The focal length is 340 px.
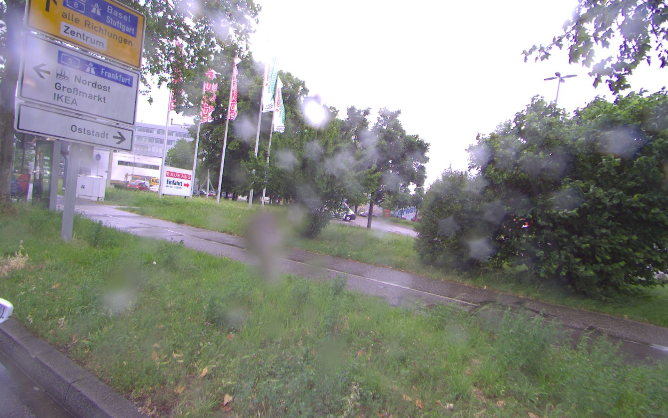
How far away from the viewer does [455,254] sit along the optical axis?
1022cm

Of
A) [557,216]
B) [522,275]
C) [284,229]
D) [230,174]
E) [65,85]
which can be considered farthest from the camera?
[230,174]

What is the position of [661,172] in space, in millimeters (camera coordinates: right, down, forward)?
(6263, -849, 6599)

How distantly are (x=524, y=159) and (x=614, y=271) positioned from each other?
114 inches

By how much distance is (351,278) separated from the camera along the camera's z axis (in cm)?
769

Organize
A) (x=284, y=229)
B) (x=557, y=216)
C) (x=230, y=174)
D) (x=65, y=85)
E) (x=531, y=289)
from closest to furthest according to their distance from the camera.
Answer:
(x=65, y=85), (x=557, y=216), (x=531, y=289), (x=284, y=229), (x=230, y=174)

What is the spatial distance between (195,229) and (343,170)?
614cm

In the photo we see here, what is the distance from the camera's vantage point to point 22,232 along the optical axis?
21.6 ft

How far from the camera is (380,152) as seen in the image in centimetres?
1786

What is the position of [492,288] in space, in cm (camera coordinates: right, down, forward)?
(380, 165, 833)

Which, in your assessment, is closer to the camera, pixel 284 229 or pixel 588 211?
pixel 588 211

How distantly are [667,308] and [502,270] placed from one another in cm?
340

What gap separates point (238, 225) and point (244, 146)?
1498 inches

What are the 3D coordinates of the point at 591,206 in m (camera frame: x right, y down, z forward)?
(5.42, -0.25, 7.28)

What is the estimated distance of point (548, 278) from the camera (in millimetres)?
8395

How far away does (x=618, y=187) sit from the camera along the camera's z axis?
7.34 m

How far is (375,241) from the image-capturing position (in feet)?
46.1

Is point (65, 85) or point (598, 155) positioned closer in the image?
point (65, 85)

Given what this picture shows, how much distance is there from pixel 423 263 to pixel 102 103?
9046mm

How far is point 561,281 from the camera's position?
27.8 ft

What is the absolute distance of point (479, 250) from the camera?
9008mm

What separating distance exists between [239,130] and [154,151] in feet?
133

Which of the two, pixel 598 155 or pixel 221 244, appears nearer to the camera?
pixel 598 155
